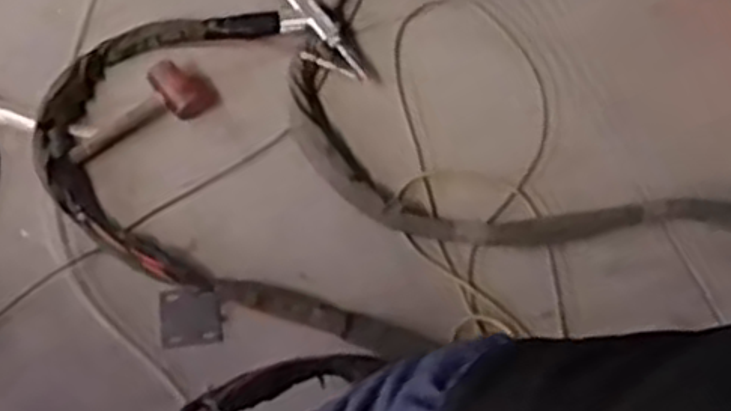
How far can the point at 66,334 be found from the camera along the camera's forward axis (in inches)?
64.54

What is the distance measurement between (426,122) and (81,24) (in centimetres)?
71.0

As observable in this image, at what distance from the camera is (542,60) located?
81.18 inches

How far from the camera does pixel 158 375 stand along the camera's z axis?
1.630m

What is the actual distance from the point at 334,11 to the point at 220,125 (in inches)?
13.72

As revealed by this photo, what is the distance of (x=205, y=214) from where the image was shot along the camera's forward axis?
1806 mm

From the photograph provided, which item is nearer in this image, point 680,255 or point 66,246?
point 66,246

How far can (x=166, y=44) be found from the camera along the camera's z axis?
6.308 feet

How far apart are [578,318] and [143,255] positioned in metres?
0.808

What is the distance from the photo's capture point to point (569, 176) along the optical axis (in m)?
1.945

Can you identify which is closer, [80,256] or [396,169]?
[80,256]

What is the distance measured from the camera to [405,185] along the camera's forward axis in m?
1.840

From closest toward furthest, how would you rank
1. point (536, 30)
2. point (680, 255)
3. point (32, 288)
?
point (32, 288) → point (680, 255) → point (536, 30)

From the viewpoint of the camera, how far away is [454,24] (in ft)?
6.752

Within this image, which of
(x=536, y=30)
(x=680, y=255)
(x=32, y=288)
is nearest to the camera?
(x=32, y=288)

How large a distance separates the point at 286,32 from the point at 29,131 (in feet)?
1.740

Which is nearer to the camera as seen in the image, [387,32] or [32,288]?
[32,288]

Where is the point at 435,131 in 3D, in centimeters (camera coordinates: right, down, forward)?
(13.8, -14.6, 194.4)

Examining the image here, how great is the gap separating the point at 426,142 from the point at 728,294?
65.7cm

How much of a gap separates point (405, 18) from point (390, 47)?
8.1cm

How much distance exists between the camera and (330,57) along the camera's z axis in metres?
1.941

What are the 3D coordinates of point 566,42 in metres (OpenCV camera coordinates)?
(0.433, -0.350, 2.127)

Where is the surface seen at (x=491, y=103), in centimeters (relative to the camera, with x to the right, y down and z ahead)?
(25.3, -20.6, 198.1)
